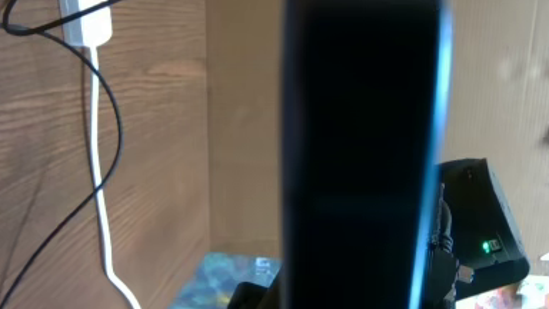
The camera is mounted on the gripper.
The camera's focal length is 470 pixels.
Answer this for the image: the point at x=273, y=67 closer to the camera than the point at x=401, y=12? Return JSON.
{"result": false}
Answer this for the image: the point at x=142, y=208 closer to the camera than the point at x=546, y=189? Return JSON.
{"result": true}
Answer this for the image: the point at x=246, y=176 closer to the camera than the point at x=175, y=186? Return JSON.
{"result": false}
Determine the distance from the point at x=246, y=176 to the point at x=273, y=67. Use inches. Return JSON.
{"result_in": 9.7}
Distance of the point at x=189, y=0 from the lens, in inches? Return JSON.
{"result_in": 33.4}
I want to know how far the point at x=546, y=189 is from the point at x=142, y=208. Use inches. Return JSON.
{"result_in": 29.9}
